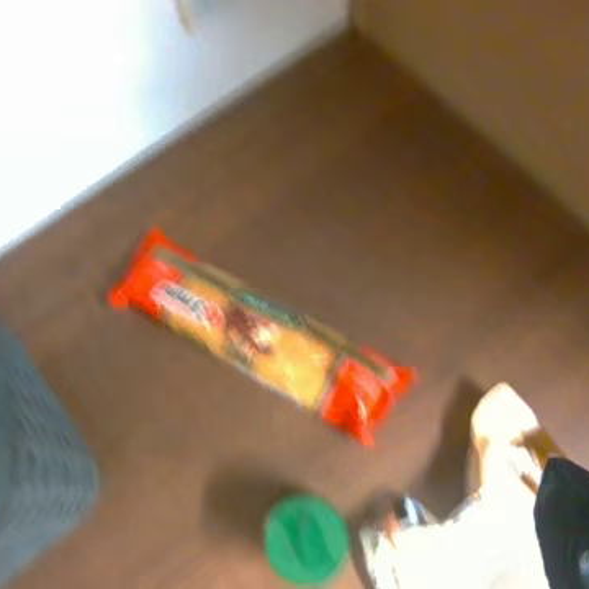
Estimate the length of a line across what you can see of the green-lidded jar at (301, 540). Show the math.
Real span ≈ 6.4 cm
Opposite edges: (264, 540), (347, 540)
Span in the image = 347 − 264 = 83 px
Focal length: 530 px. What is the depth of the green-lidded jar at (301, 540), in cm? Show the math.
Distance from the camera = focal length × real span / span in the image = 530 × 6.4 / 83 = 40.9 cm
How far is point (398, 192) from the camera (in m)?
0.607
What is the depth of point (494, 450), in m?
0.463
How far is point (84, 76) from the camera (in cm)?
51.8
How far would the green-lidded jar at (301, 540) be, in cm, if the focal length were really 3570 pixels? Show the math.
Distance from the camera = focal length × real span / span in the image = 3570 × 6.4 / 83 = 275.3 cm
